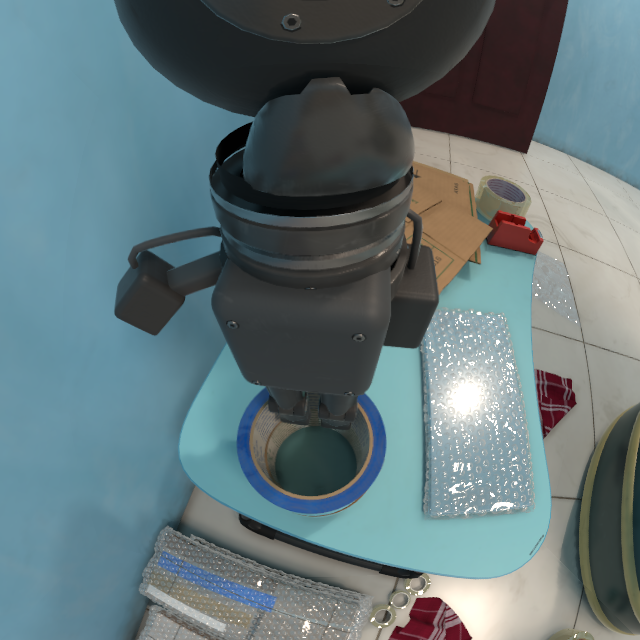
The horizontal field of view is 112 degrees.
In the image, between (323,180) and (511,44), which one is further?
(511,44)

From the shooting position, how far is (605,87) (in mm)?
984

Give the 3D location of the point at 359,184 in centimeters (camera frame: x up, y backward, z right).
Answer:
(2.9, -6.5, 0.8)

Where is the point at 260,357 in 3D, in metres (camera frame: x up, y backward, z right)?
(-0.013, -0.112, -0.021)

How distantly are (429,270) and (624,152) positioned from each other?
7.745 feet

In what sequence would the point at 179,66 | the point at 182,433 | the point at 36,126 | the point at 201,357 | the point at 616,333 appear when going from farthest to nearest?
the point at 616,333
the point at 201,357
the point at 182,433
the point at 36,126
the point at 179,66

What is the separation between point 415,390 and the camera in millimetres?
325

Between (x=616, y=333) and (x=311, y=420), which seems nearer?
(x=311, y=420)

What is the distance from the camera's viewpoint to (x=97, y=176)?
7.76 inches

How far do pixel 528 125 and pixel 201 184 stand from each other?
163.6 cm

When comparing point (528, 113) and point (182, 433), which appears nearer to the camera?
point (182, 433)

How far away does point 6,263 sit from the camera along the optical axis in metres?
0.140

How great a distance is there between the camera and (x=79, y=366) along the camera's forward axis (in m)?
0.226

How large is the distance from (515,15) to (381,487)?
1.709 m

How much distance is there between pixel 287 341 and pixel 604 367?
899 mm

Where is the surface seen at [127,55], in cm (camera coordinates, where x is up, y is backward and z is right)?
(21.2, -16.8, -15.4)

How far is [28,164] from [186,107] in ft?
0.593

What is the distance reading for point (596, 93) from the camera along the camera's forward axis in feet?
3.422

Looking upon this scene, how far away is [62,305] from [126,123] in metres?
0.156

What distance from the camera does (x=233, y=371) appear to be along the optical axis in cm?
33.9

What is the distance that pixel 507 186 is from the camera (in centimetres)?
51.0

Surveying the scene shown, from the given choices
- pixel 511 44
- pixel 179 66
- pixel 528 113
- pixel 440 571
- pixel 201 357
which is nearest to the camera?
pixel 179 66

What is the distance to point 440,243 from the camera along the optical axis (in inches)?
16.18
